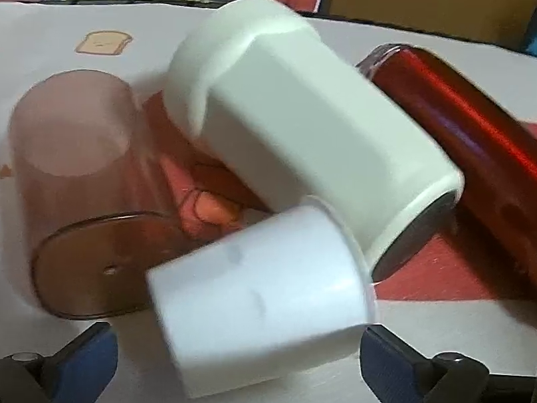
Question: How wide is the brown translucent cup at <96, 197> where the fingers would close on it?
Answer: 5.7 cm

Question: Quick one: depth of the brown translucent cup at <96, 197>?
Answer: 17.1 cm

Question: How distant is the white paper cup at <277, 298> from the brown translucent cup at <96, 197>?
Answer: 7.3 cm

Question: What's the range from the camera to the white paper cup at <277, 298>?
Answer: 14.9 cm

